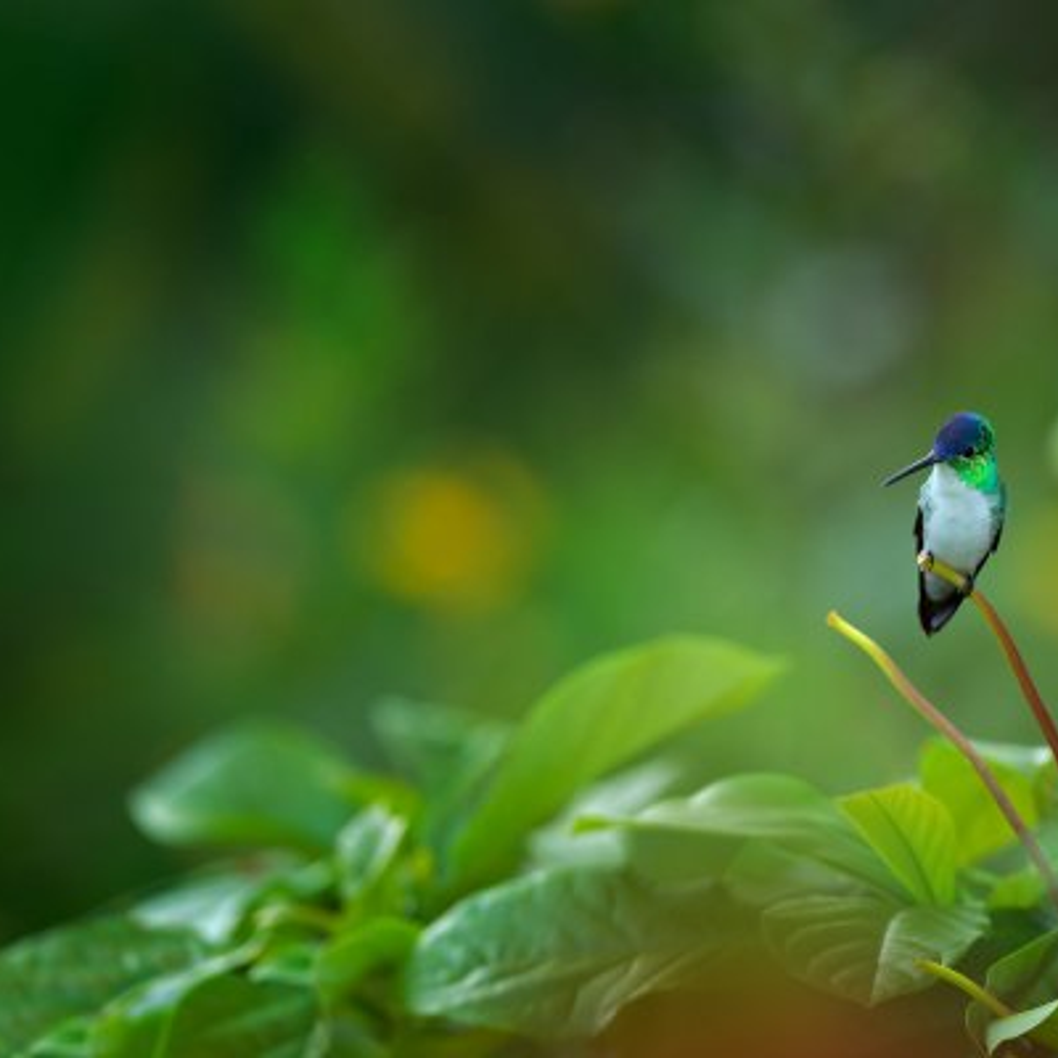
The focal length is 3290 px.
The width across the green leaf @ <599, 736> works out to 4cm.
For the green leaf @ <599, 736> versus the red plant stem @ <969, 755>, the deeper object is the green leaf.
Seen from the camera, the hummingbird @ <956, 511> lies at a depth of 106cm.
The real-world distance between the hummingbird @ <956, 511> and the red plant stem @ <969, 755> is approximately 8cm.
